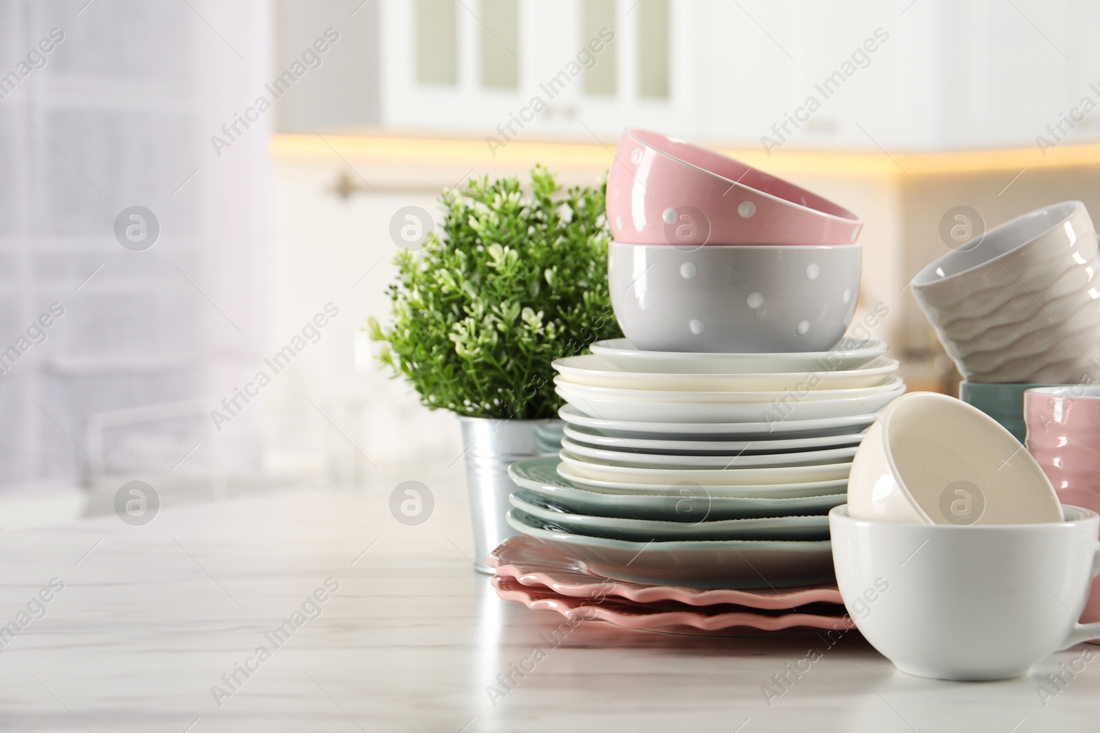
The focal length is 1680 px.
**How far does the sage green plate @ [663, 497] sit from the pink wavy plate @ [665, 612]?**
2.7 inches

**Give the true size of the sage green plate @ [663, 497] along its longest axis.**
7.4 inches

